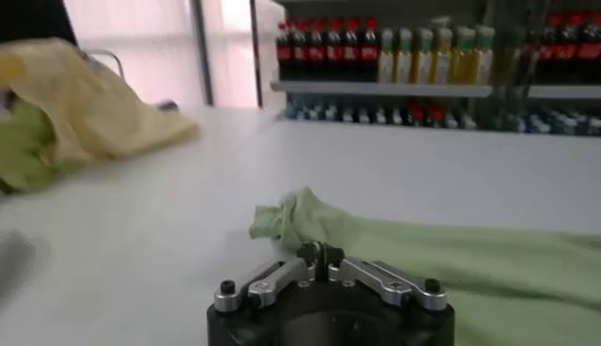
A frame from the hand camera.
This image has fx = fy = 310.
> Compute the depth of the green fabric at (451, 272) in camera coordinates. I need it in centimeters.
The green fabric at (451, 272) sits about 25.7 cm away.
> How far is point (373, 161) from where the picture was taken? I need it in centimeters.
The camera is 43.8 cm from point (373, 161).
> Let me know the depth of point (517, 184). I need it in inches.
14.5 in or so.
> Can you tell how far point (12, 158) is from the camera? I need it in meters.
0.383 m.
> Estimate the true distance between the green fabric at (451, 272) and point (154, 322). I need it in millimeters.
It comes to 233 mm.
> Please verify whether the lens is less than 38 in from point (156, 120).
Yes.
